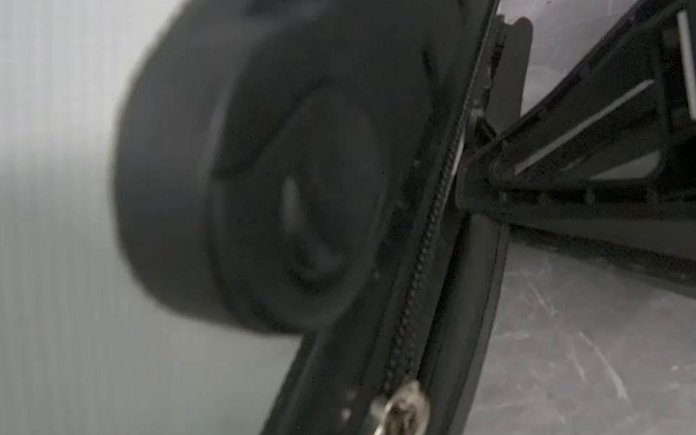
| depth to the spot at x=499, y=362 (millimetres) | 178 |
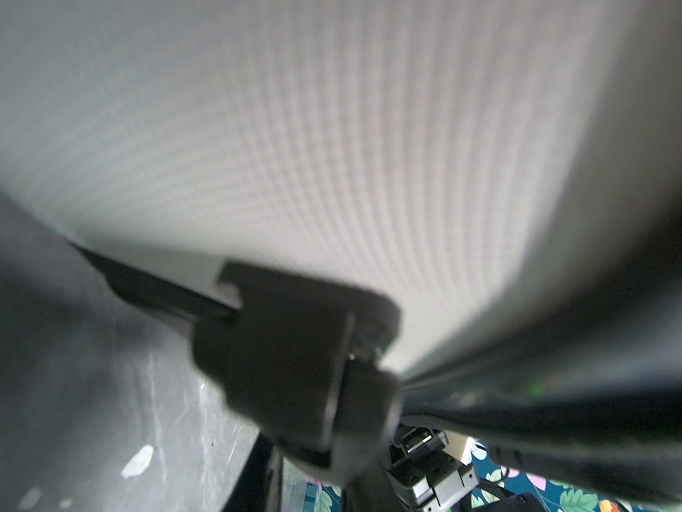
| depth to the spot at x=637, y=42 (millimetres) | 29 |
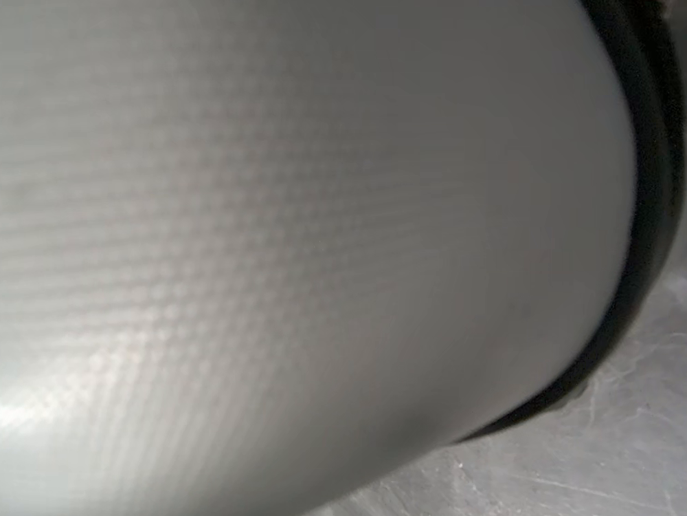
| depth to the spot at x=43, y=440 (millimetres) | 51 |
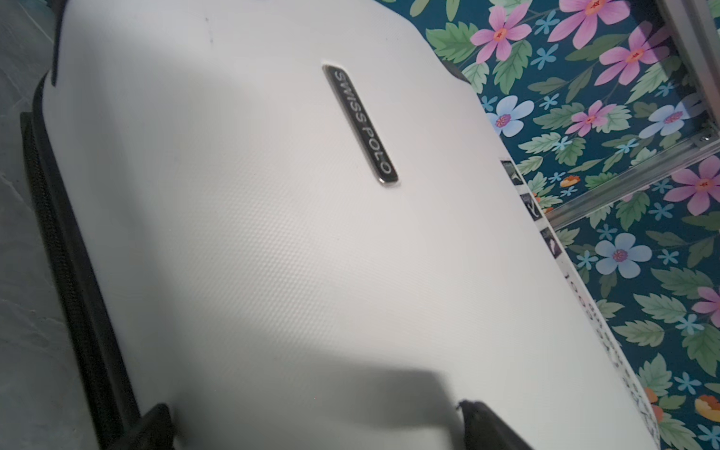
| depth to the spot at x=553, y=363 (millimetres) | 160 |
